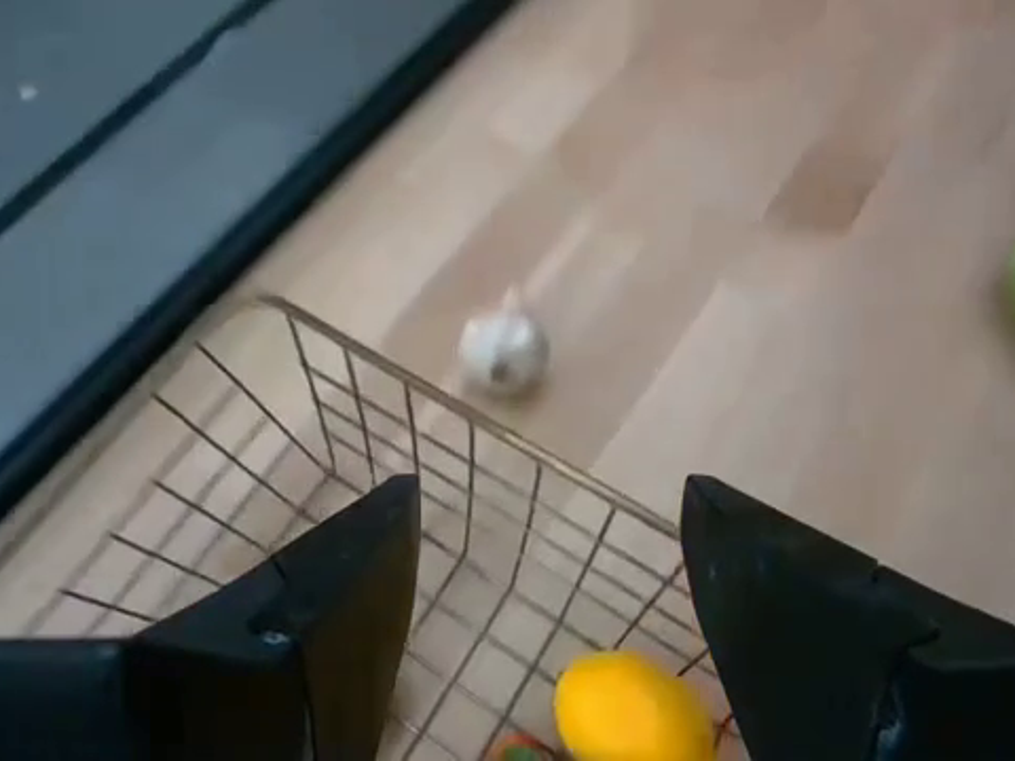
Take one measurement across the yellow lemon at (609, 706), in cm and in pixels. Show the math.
Physical span ≈ 5.7 cm
Edges: (555, 706), (700, 706)
Apparent span = 700 - 555 = 145 px
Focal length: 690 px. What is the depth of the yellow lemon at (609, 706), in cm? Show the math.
Depth = focal length × physical span / apparent span = 690 × 5.7 / 145 = 27.1 cm
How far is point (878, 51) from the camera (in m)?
0.46
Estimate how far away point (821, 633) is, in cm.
6.8
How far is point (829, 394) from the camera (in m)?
0.36
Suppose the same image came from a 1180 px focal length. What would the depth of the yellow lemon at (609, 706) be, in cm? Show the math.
Depth = focal length × physical span / apparent span = 1180 × 5.7 / 145 = 46.4 cm
